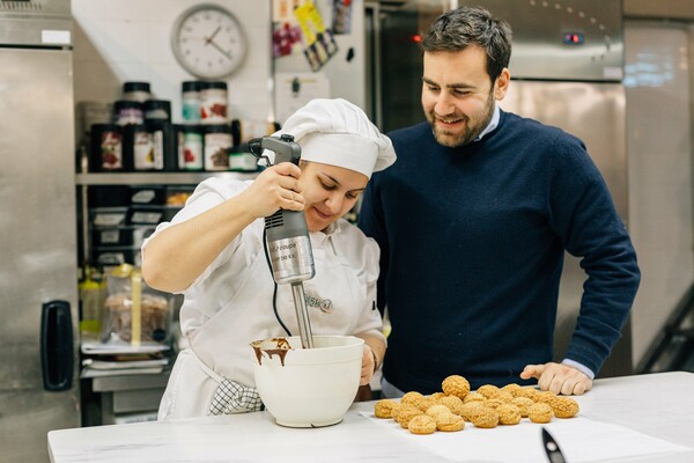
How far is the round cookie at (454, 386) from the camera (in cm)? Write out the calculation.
Endpoints: (441, 387), (470, 387)
Real size ≈ 5.4 cm
Apparent size = 470 - 441 = 29 px
Focal length ≈ 830 px
Depth = focal length · real size / apparent size = 830 · 5.4 / 29 = 154.6 cm
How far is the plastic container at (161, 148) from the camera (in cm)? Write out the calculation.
Endpoints: (162, 120), (162, 171)
Real size ≈ 18.8 cm
Apparent size = 171 - 120 = 51 px
Depth = focal length · real size / apparent size = 830 · 18.8 / 51 = 306.0 cm
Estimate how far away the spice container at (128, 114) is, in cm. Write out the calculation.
Endpoints: (112, 112), (143, 112)
Real size ≈ 11.8 cm
Apparent size = 143 - 112 = 31 px
Depth = focal length · real size / apparent size = 830 · 11.8 / 31 = 315.9 cm
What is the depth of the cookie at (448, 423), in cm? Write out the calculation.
Endpoints: (435, 422), (465, 422)
Real size ≈ 4.9 cm
Apparent size = 465 - 435 = 30 px
Depth = focal length · real size / apparent size = 830 · 4.9 / 30 = 135.6 cm
